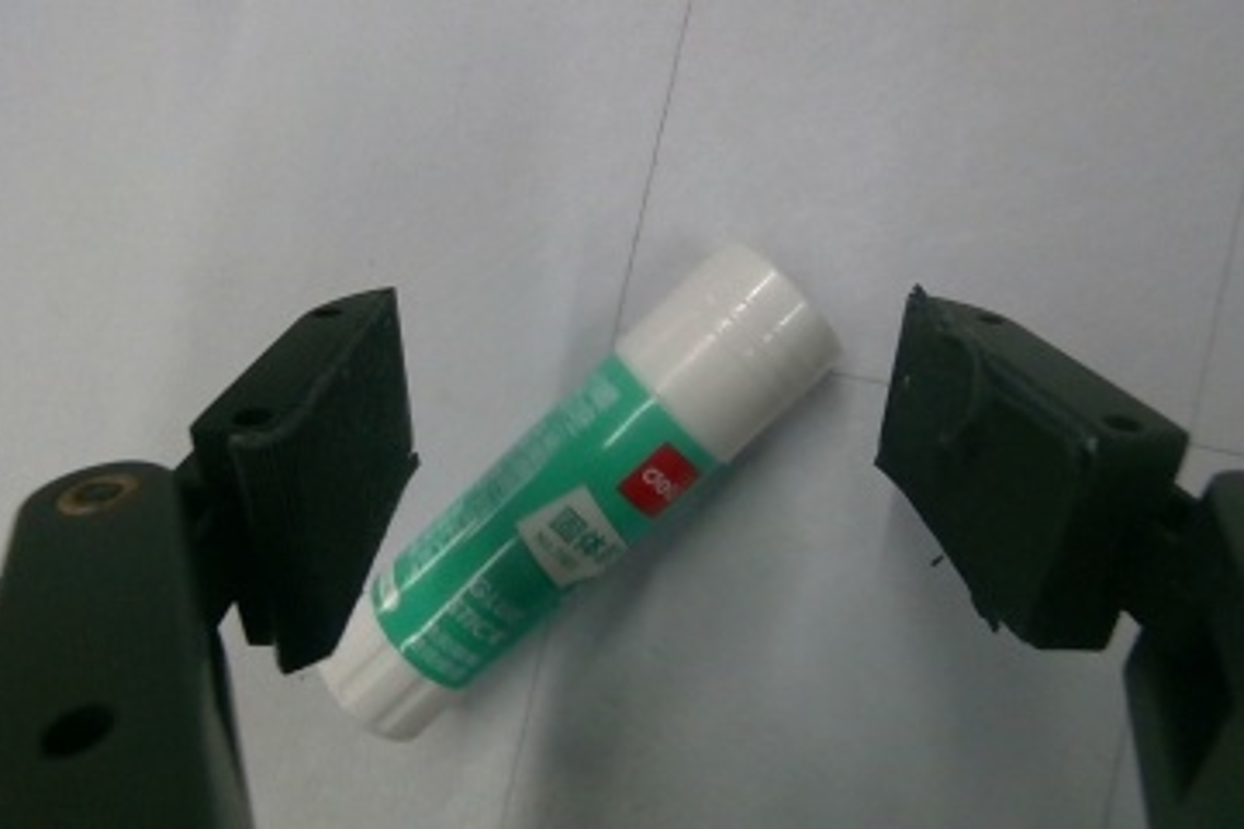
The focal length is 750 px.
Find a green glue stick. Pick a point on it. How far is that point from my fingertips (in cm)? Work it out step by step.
Where the fingertips would meet: at (631, 382), depth ~ 10.8 cm
Green glue stick: at (713, 367), depth ~ 11.2 cm
Forward = object depth - fingertip depth = 11.2 - 10.8 = 0.4 cm
Right of the fingertips ~ 1.2 cm
Down from the fingertips ~ -0.2 cm
Distance = sqrt(forward**2 + right**2 + down**2) = sqrt(0.4**2 + 1.2**2 + (-0.2)**2) = 1.3 cm
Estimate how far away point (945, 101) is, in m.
0.13
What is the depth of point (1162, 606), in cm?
7.2
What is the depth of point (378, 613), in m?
0.12
